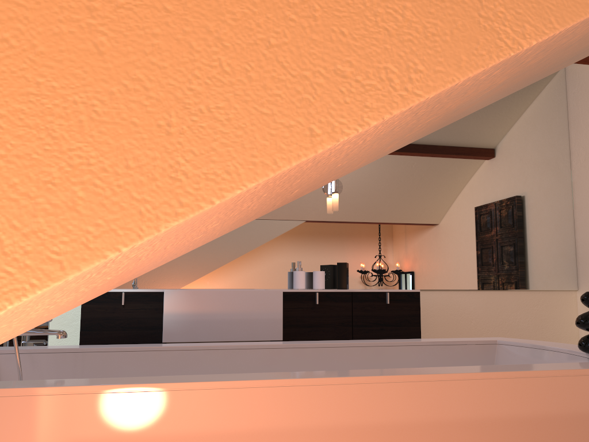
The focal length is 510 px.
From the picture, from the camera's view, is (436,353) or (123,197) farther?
(436,353)

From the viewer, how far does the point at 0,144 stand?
0.96ft

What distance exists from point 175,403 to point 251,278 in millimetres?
2005

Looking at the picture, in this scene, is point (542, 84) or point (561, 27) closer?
point (561, 27)

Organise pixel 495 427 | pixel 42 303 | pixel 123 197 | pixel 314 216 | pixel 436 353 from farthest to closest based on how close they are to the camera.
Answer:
pixel 314 216
pixel 436 353
pixel 495 427
pixel 42 303
pixel 123 197

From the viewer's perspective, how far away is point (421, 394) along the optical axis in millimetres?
1265

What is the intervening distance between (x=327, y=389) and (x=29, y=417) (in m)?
0.66

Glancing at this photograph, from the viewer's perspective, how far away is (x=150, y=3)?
1.07 feet

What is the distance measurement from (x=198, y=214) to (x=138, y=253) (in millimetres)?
59

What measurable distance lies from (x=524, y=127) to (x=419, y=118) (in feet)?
11.8

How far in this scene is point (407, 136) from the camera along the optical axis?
608 millimetres

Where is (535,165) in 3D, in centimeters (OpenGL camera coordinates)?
(172, 54, -363)

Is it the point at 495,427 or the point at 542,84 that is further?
the point at 542,84

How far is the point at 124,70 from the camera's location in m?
0.31

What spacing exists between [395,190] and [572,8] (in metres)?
3.05

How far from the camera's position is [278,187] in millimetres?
406

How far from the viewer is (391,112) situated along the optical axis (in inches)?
13.6

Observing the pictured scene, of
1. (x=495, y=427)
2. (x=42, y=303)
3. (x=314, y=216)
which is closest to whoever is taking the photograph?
(x=42, y=303)

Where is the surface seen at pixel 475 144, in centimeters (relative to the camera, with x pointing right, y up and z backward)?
(127, 68, -356)

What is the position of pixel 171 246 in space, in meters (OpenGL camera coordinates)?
(-0.10, 0.00, -0.41)

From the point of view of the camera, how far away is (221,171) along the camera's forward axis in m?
0.32

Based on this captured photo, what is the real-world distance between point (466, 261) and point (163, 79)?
133 inches

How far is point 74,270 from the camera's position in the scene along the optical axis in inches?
11.6
